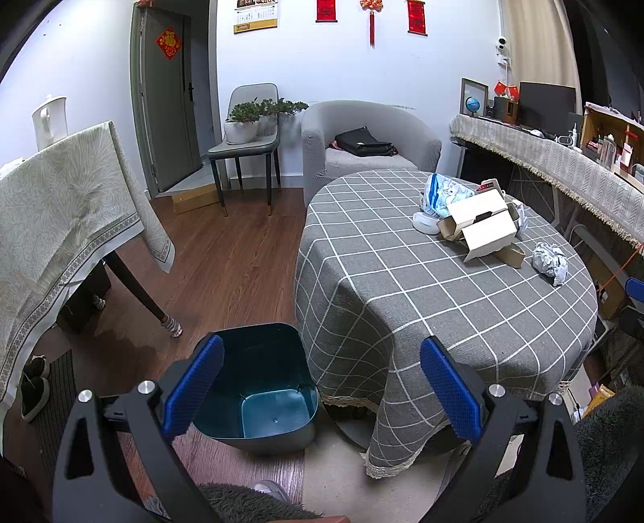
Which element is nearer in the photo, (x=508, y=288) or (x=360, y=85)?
(x=508, y=288)

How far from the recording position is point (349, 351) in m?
0.277

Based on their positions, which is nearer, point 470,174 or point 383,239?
point 383,239

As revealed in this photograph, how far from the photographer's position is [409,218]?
0.318 meters

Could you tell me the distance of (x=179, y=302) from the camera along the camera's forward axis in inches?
35.34

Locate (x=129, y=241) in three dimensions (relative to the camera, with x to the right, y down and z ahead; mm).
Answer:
(-1276, -164, 1290)

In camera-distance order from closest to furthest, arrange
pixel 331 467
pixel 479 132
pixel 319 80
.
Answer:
pixel 331 467
pixel 479 132
pixel 319 80

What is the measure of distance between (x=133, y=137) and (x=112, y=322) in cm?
171.8

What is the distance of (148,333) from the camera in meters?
0.759

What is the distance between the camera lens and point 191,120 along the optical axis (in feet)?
7.155

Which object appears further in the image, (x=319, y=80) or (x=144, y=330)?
(x=319, y=80)

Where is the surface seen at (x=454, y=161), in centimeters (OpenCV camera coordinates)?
(95.7, -75.3, 146.7)

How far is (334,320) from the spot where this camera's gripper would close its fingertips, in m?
0.124

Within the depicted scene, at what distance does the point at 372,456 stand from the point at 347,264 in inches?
10.14

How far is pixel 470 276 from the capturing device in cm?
22.1

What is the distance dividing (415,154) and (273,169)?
3.425ft

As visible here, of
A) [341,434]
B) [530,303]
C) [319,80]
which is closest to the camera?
[530,303]

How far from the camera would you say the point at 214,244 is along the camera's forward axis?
1.229 meters

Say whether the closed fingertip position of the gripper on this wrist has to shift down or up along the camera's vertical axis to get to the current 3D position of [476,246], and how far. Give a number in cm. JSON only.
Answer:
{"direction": "up", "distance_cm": 5.5}

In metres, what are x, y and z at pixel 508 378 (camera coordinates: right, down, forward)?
(0.154, 0.092, 0.144)

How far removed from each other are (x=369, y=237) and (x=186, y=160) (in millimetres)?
2806

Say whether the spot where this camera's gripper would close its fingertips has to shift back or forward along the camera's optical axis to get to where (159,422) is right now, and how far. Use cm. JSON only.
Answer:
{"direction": "back", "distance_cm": 7.8}

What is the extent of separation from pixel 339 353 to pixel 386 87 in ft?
5.760

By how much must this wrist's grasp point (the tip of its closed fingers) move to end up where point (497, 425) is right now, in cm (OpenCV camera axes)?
(5.2, 1.2, -8.4)

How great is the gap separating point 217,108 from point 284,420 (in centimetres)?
193.8

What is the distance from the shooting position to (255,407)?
22.80 inches

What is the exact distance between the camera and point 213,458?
1.486 ft
